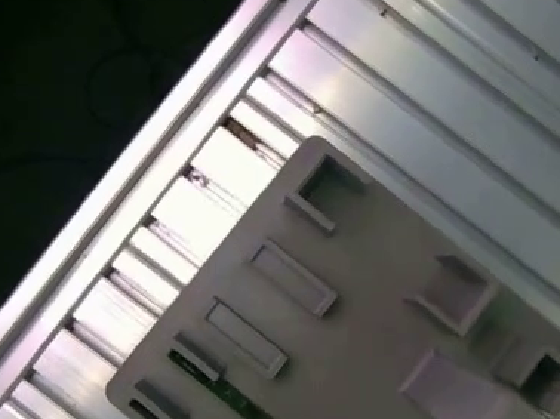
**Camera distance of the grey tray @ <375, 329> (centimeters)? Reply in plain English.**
Measured from the camera, the grey tray @ <375, 329> is 35.4 cm away.

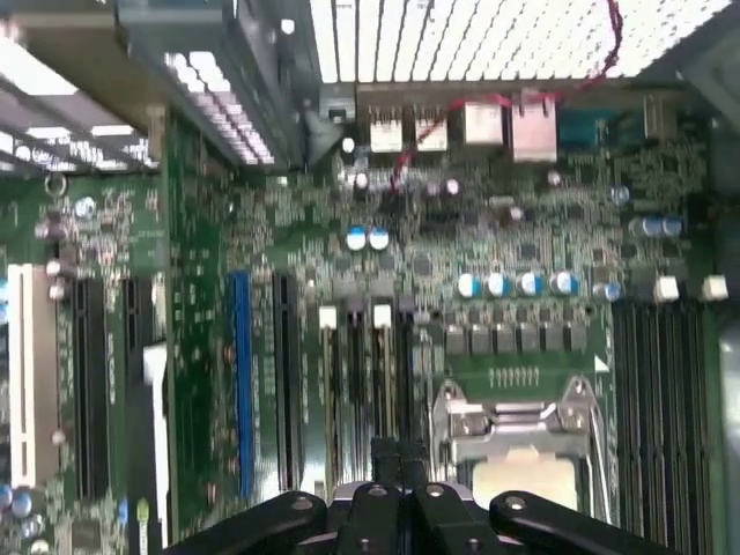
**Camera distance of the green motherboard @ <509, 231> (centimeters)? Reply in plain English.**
Measured from the camera, the green motherboard @ <509, 231> is 19.7 cm away.

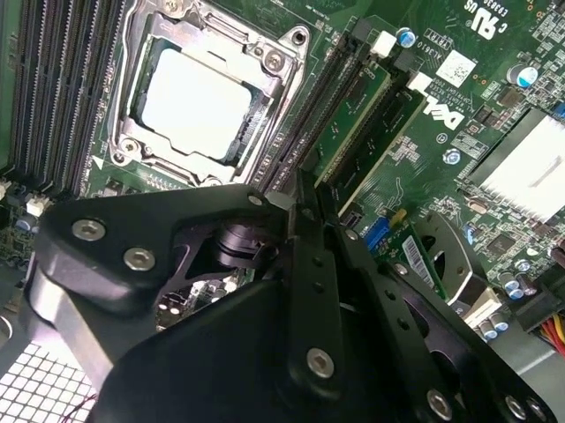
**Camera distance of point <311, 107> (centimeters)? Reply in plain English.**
Measured from the camera, point <311, 107> is 16.3 cm away.

